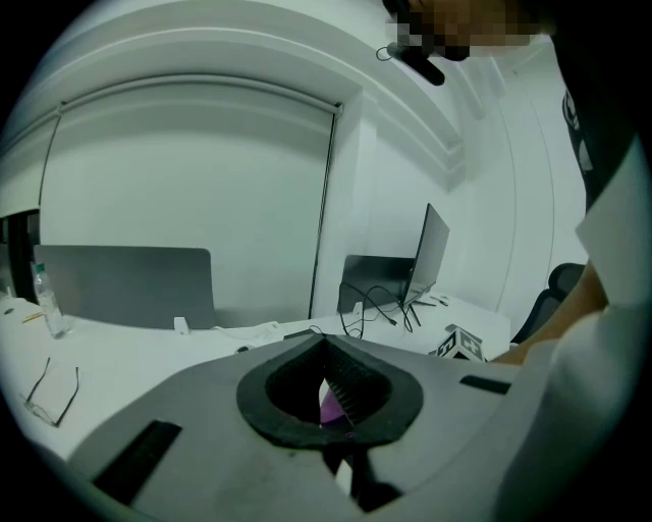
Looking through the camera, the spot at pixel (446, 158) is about 945mm away.
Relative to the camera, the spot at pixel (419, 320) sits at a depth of 608mm.
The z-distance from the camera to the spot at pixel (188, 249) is 314mm.
